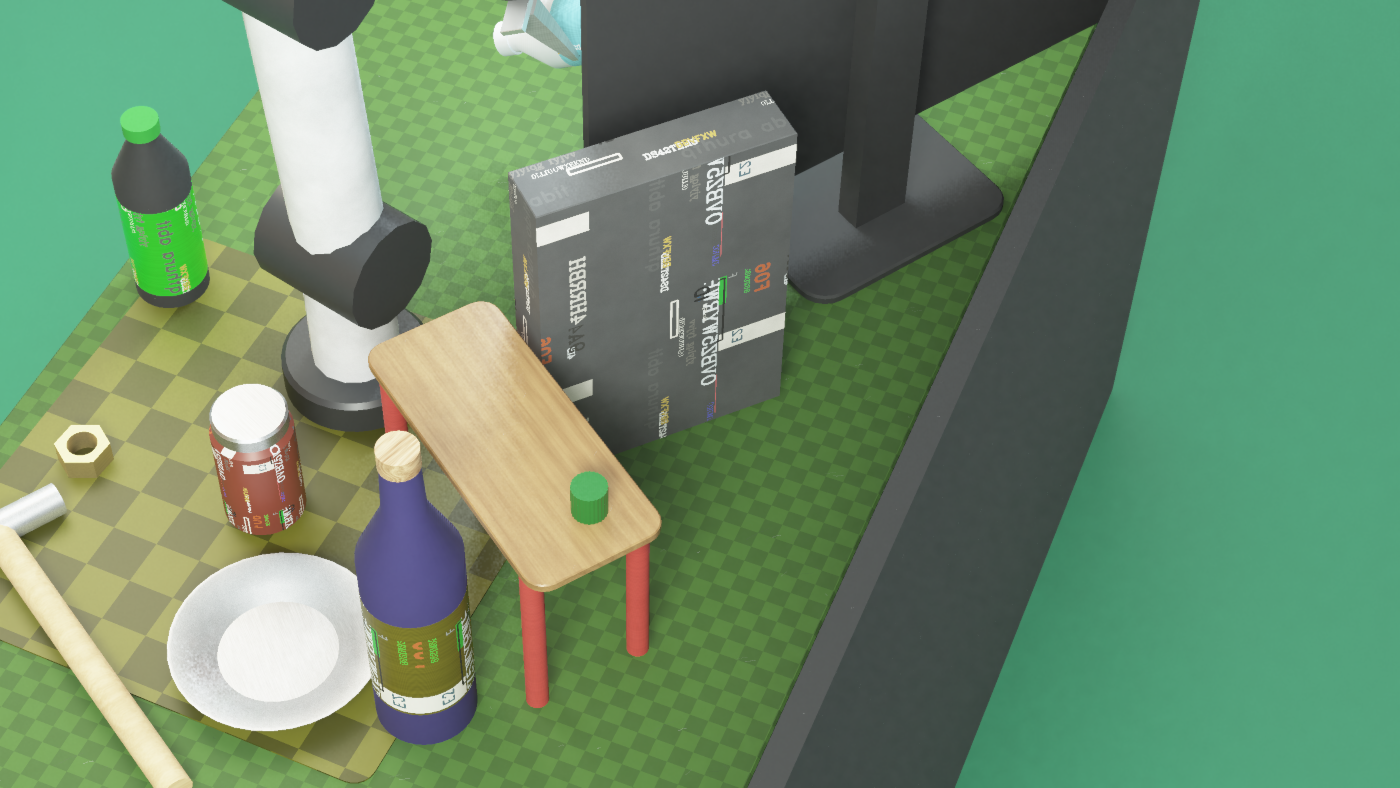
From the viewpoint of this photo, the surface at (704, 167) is 1.8 metres away.
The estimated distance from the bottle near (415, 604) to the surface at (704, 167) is 0.4 metres.
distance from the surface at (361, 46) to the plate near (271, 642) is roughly 0.7 metres
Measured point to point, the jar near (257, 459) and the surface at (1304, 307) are 1.5 metres apart.
